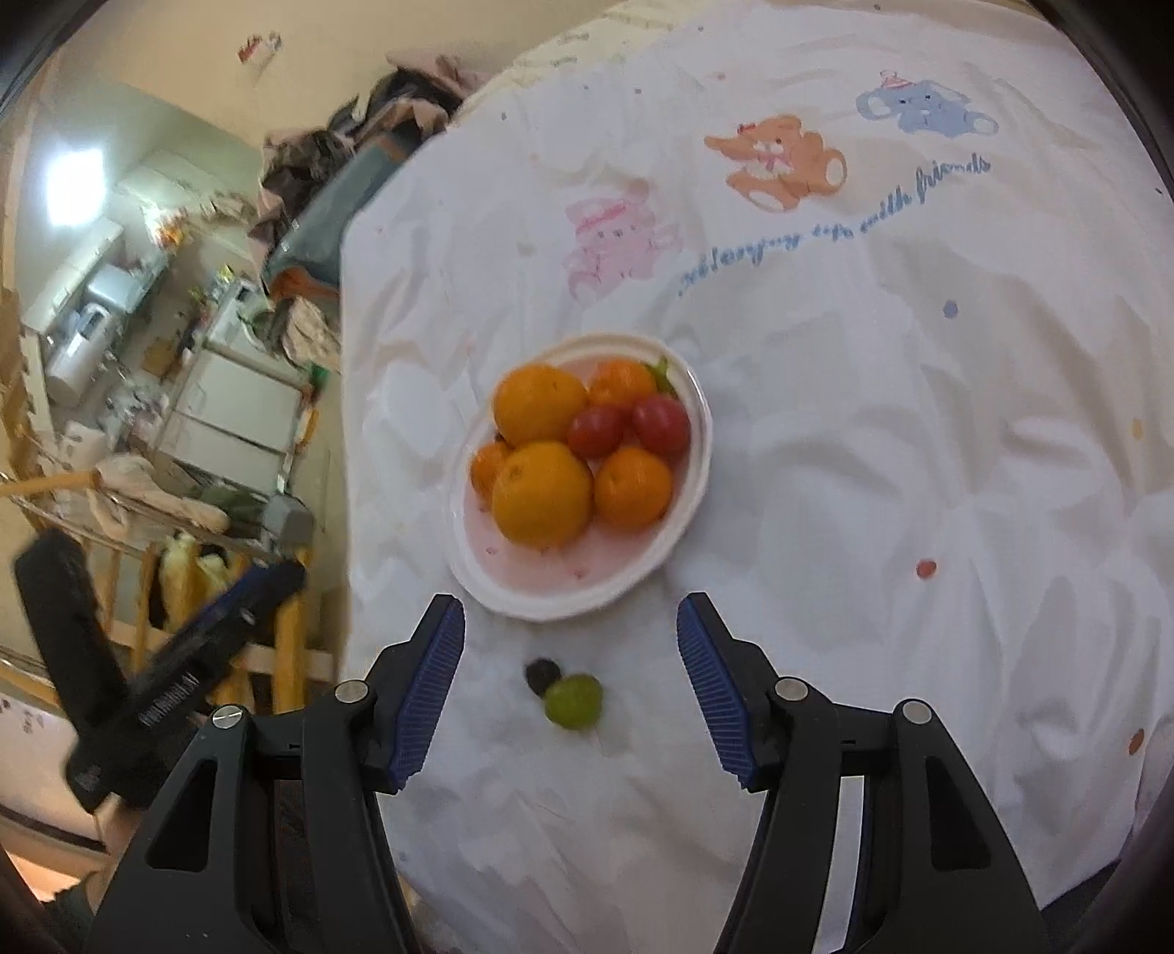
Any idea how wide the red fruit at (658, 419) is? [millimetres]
30 mm
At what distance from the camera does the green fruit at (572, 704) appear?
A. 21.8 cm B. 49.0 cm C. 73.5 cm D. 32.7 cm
A
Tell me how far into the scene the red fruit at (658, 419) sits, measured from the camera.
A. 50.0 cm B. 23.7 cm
B
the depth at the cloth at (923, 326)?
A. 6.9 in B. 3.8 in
A
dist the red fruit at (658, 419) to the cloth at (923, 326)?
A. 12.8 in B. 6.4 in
B
